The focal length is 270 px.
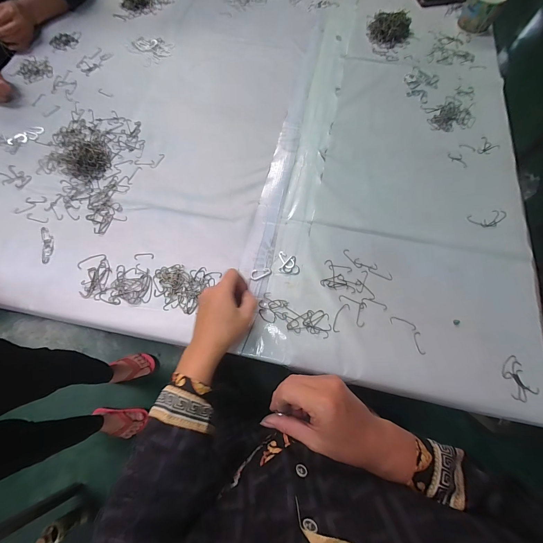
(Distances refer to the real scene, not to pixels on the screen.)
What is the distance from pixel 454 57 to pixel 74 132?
93.0 centimetres

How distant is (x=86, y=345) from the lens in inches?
47.16

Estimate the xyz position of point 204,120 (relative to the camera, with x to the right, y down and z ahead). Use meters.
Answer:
(-0.152, -0.342, 0.603)

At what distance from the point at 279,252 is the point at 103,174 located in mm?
404

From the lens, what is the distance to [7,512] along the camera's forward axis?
0.985 metres

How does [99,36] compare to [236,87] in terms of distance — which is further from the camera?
[99,36]

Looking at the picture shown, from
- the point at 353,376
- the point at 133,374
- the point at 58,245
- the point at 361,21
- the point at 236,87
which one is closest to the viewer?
the point at 353,376

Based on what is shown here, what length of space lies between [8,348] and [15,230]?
1.022 ft

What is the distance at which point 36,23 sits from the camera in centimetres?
70.9

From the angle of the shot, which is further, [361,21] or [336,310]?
[361,21]

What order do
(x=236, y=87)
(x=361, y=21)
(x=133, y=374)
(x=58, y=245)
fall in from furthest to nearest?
(x=133, y=374), (x=361, y=21), (x=236, y=87), (x=58, y=245)

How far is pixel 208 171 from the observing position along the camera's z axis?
0.549m

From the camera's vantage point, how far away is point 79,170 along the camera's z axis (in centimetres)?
54.3

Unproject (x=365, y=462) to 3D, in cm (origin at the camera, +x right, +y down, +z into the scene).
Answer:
(8.6, 17.4, 24.3)

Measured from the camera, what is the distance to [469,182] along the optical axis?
0.523 meters

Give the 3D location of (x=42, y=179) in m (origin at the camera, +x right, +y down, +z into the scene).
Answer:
(-0.474, -0.191, 0.551)

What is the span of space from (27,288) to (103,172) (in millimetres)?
261

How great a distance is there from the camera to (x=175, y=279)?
0.462 metres

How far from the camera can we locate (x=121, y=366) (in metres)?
1.111

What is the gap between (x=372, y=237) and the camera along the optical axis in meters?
0.485

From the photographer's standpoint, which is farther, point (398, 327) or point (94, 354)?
point (94, 354)

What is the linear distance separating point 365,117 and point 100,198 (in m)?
0.588

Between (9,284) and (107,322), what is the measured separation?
202 mm
